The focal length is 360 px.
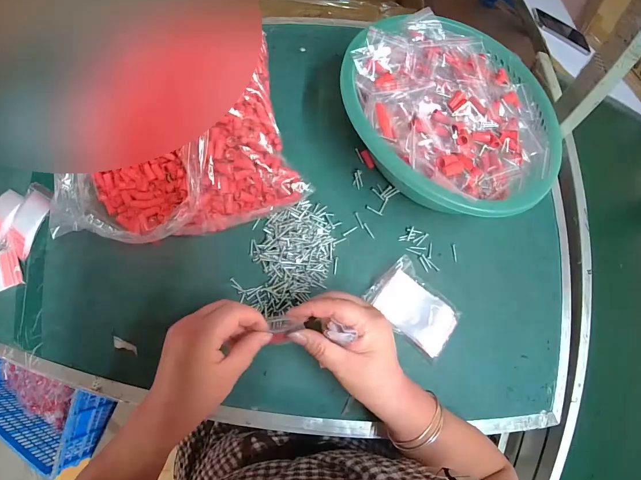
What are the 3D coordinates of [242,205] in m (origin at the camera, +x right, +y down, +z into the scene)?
(-0.086, -0.039, 0.387)

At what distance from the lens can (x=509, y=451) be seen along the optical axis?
1.494ft

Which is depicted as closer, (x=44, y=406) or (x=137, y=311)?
(x=137, y=311)

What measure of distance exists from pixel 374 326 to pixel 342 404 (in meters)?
0.131

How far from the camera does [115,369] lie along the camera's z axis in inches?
13.78

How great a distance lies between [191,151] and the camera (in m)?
0.359

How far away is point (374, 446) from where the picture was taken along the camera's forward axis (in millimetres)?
390

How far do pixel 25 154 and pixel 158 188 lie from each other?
0.934 feet

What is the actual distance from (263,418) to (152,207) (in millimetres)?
276

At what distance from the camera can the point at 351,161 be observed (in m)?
0.433

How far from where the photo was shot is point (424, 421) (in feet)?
0.975

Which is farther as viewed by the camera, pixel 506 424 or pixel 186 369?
pixel 506 424

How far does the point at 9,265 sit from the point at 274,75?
48.1 centimetres

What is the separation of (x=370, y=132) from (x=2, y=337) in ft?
1.818

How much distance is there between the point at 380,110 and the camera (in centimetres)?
35.7

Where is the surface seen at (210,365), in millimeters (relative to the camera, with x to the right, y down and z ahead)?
(-78, 93, 241)

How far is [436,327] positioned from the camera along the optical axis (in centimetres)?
37.1

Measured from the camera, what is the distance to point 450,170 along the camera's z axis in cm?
33.1

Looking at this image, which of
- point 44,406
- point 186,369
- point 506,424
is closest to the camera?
point 186,369

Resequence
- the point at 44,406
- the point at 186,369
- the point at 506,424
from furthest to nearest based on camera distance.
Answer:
1. the point at 44,406
2. the point at 506,424
3. the point at 186,369

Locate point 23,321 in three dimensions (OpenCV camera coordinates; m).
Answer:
(-0.404, 0.116, 0.354)

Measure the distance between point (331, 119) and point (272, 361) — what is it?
0.306 m
